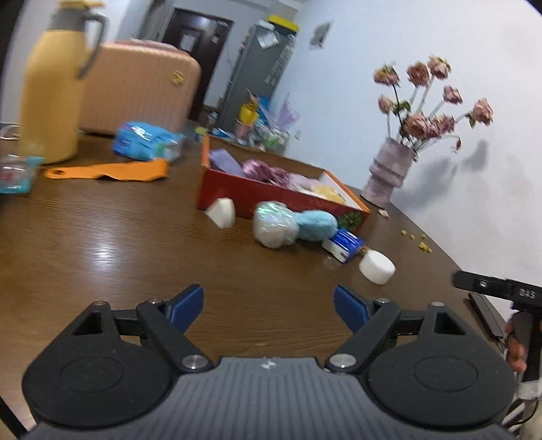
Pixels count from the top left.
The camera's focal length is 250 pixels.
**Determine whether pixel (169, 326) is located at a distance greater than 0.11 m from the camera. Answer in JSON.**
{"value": false}

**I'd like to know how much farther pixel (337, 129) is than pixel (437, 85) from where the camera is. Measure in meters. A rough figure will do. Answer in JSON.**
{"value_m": 0.7}

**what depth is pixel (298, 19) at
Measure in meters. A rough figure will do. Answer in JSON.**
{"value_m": 2.6}

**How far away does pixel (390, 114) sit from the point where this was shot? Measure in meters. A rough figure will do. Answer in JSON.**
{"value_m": 1.1}

